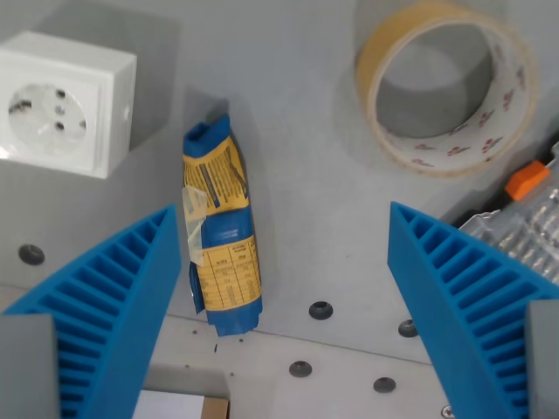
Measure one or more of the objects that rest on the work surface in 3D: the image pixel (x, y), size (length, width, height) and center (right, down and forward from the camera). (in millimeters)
- masking tape roll: [507, 111]; [84, 81, 50]; [87, -68, 291] mm
- blue and yellow packet: [227, 284]; [147, 45, 36]; [-39, 15, 342] mm

